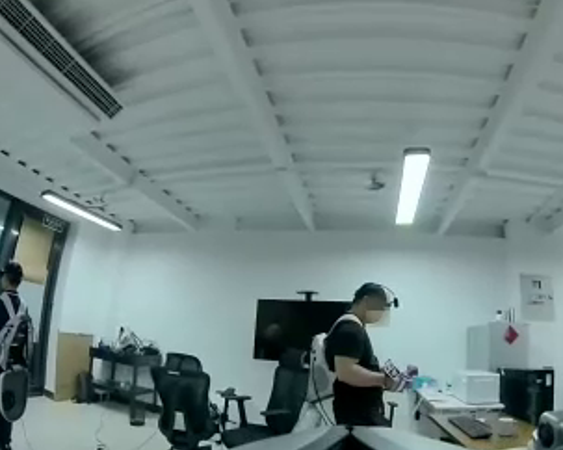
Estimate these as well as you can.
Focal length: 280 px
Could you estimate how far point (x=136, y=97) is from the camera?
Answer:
225 cm or so.
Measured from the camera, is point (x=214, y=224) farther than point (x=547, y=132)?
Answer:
Yes.
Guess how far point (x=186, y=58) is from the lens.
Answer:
195 cm or so.
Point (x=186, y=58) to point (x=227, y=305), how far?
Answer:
That's roughly 253 cm.
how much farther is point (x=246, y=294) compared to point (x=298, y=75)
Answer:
Looks like 131 cm.
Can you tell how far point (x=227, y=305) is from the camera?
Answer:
Somewhere near 330 cm.
